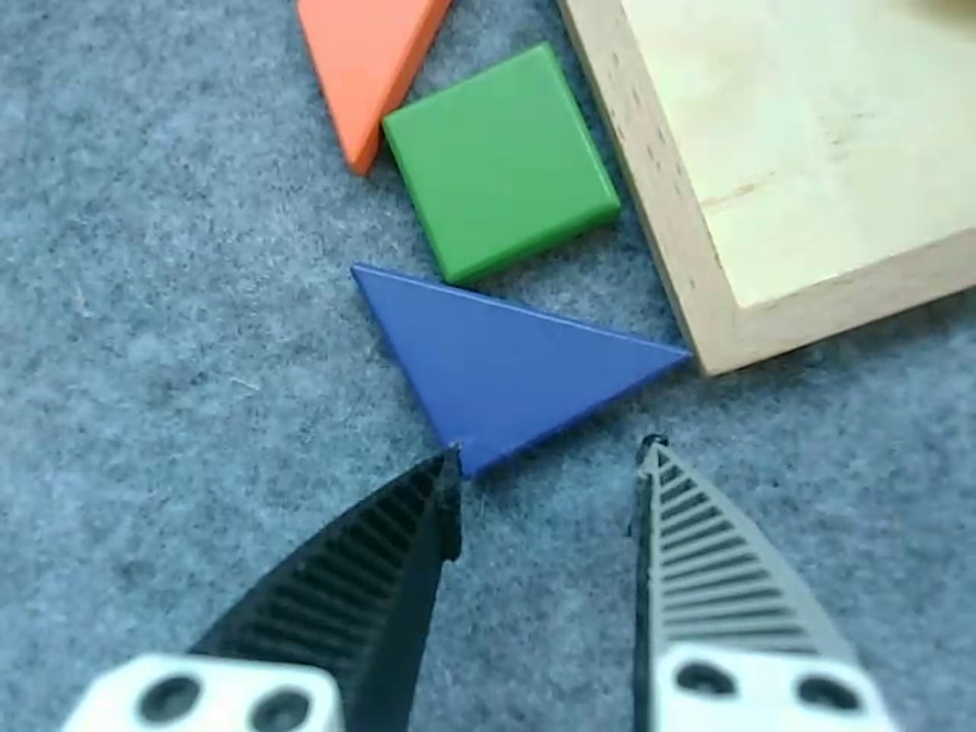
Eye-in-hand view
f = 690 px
i need the depth for the green square
[cm] Number only. 13
What's the range from the camera to the dark blue triangle? [cm] Number only. 12
How long would a straight line from the green square seen at [502, 160] to the dark blue triangle seen at [511, 368] be? [cm] Number only. 4
How broad is the green square? [cm] Number only. 3
